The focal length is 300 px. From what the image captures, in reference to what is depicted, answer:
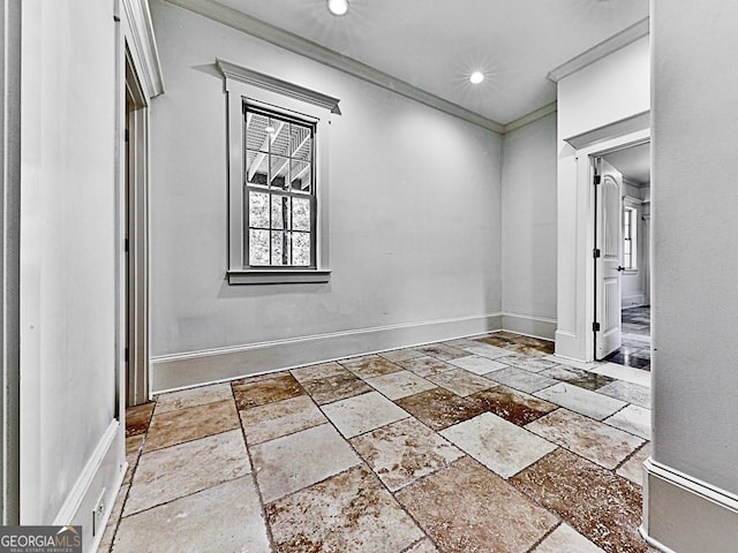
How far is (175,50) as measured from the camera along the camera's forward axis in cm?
249

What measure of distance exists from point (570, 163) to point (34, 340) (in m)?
4.24

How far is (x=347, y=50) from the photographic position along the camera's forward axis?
124 inches

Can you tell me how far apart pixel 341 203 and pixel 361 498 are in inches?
104

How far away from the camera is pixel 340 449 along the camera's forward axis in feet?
5.53

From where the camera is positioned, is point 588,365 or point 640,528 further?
point 588,365

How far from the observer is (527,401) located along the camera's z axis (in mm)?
2277

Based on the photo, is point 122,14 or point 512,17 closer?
point 122,14

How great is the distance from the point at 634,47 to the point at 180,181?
13.8 ft

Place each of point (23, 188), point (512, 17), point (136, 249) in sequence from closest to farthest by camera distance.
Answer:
point (23, 188), point (136, 249), point (512, 17)

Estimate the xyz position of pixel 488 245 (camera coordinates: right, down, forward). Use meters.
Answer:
(1.81, -0.46, 4.63)

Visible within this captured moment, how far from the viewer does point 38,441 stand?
0.78 meters

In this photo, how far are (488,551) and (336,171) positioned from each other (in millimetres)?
3108

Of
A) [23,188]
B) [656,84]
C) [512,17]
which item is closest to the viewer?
[23,188]

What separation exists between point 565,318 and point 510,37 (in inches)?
116

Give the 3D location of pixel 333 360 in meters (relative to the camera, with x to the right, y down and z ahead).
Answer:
(-0.37, 0.89, 3.24)

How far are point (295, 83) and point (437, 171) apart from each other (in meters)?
2.02

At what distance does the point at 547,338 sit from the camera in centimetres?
418

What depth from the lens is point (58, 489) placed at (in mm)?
890

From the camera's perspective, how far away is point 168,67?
247 cm

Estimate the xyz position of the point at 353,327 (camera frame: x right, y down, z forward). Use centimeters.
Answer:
(-17, 57, 339)

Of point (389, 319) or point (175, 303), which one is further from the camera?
point (389, 319)

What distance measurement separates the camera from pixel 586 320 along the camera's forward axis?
321 centimetres
